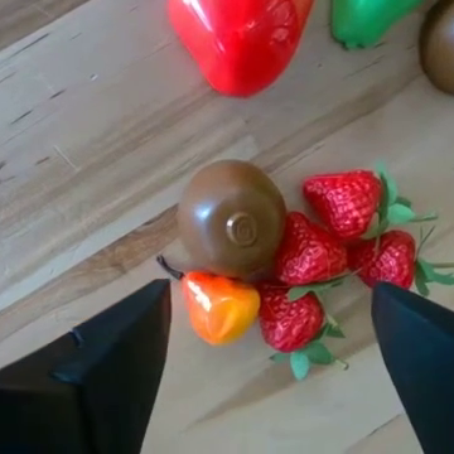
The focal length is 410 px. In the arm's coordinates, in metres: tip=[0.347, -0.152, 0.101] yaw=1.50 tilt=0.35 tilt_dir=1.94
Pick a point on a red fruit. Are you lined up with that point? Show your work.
Red fruit: at (242, 42)
Going straight down, the gripper lands at: (211, 250)
Offset right in the image ≈ 0.014 m
Offset up in the image ≈ 0.079 m
Image right, in the arm's axes = (cos(yaw), sin(yaw)) = (cos(1.50), sin(1.50)) = (0.071, 0.997)
Image up, in the arm's axes = (-sin(yaw), cos(yaw)) = (-0.997, 0.071)
Move = offset right × image right + offset up × image up = 0.014 × (0.071, 0.997) + 0.079 × (-0.997, 0.071) = (-0.078, 0.020) m
Goal = tip + move = (0.347, -0.152) + (-0.078, 0.020) = (0.269, -0.132) m
Length of the move = √((-0.078)² + 0.020²) = 0.081 m
Lined up (within 0.02 m)? 0.081 ≥ 0.02, so no
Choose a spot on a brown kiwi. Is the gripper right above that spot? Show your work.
Brown kiwi: at (230, 218)
Going straight down, the gripper lands at: (211, 250)
Offset right in the image ≈ 0.008 m
Offset up in the image ≈ 0.013 m
Image right, in the arm's axes = (cos(yaw), sin(yaw)) = (cos(1.50), sin(1.50)) = (0.071, 0.997)
Image up, in the arm's axes = (-sin(yaw), cos(yaw)) = (-0.997, 0.071)
Move = offset right × image right + offset up × image up = 0.008 × (0.071, 0.997) + 0.013 × (-0.997, 0.071) = (-0.012, 0.009) m
Goal = tip + move = (0.347, -0.152) + (-0.012, 0.009) = (0.335, -0.143) m
Length of the move = √((-0.012)² + 0.009²) = 0.015 m
Lined up (within 0.02 m)? 0.015 < 0.02, so yes
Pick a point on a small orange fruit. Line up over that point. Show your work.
Small orange fruit: at (218, 307)
Going straight down, the gripper lands at: (211, 250)
Offset right in the image ≈ 0.004 m
Offset up in the image ≈ -0.026 m
Image right, in the arm's axes = (cos(yaw), sin(yaw)) = (cos(1.50), sin(1.50)) = (0.071, 0.997)
Image up, in the arm's axes = (-sin(yaw), cos(yaw)) = (-0.997, 0.071)
Move = offset right × image right + offset up × image up = 0.004 × (0.071, 0.997) + (-0.026) × (-0.997, 0.071) = (0.026, 0.002) m
Goal = tip + move = (0.347, -0.152) + (0.026, 0.002) = (0.373, -0.150) m
Length of the move = √(0.026² + 0.002²) = 0.026 m
Lined up already (within 0.02 m)? 0.026 ≥ 0.02, so no
